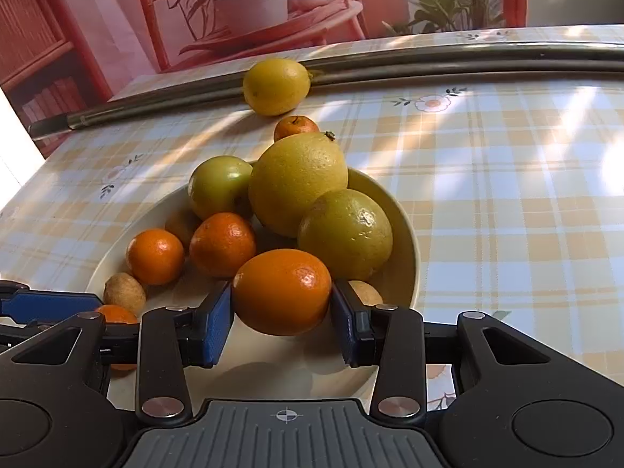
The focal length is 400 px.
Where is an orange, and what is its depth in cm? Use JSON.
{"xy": [280, 291], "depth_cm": 12.9}
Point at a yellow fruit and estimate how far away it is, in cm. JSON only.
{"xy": [298, 167], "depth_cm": 21.5}
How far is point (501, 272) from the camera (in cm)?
18.3
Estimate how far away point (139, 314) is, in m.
0.222
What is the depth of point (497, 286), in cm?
17.8
